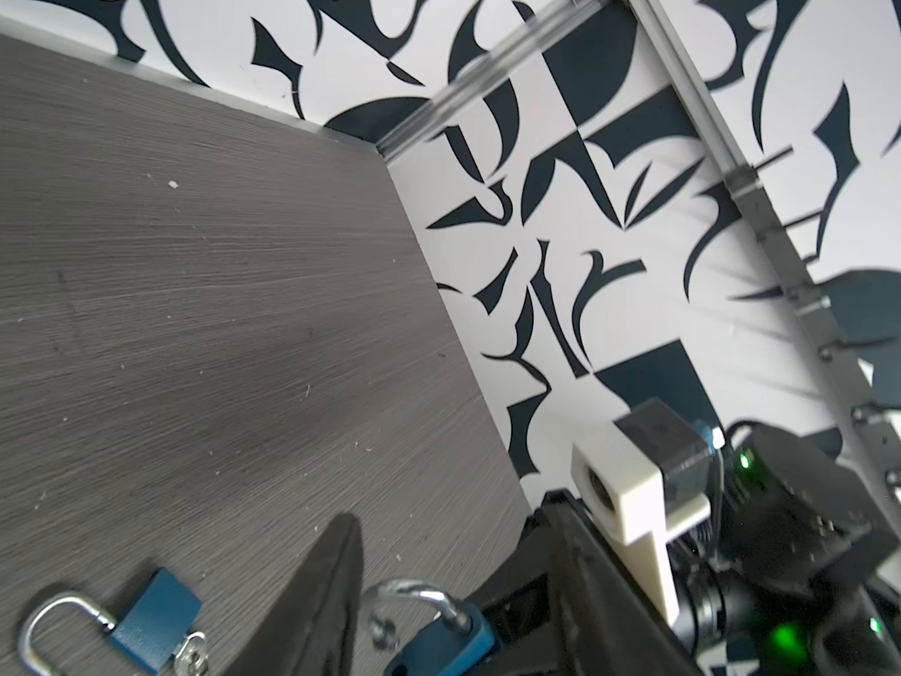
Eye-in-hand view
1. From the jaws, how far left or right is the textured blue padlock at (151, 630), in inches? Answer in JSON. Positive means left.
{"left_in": 6.5}
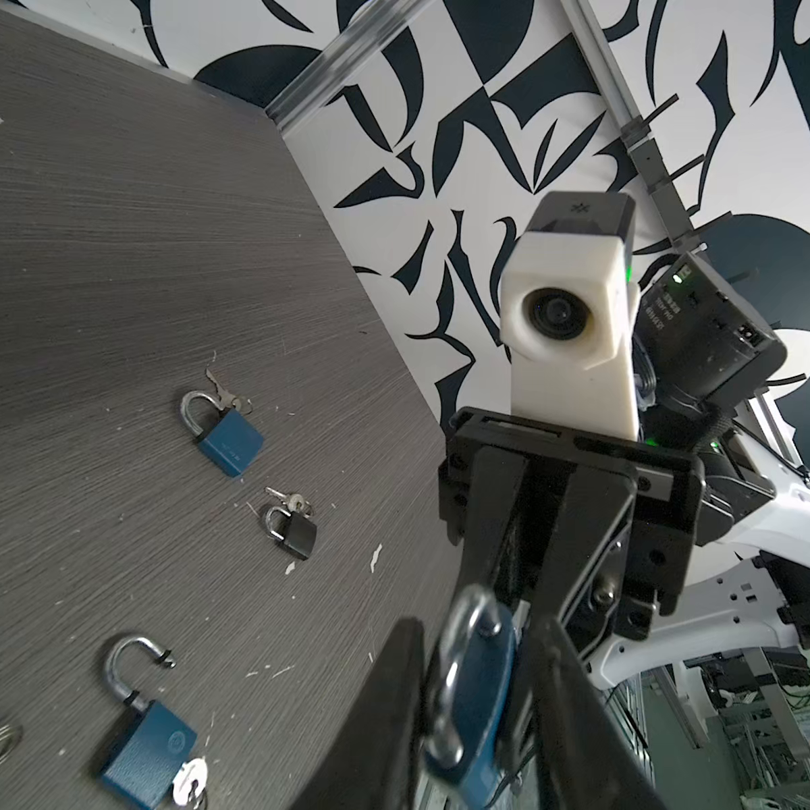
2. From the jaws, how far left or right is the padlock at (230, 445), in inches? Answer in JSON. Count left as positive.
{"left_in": 7.7}
